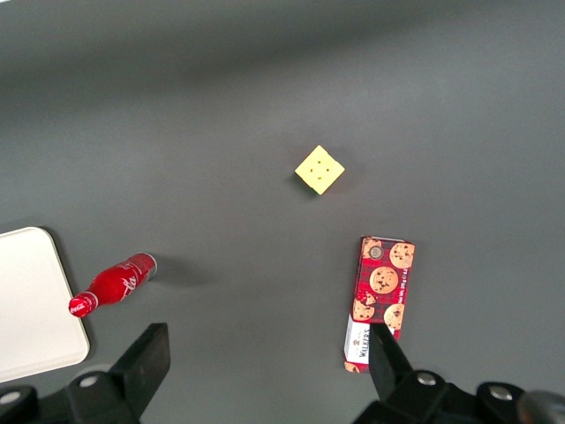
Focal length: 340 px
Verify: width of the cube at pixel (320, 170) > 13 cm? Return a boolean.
false

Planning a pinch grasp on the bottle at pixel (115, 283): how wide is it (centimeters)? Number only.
5.2

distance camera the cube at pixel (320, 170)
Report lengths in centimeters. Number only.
53.7

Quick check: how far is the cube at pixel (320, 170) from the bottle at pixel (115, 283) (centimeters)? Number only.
35.1

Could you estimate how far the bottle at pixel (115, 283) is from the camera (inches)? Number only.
19.5

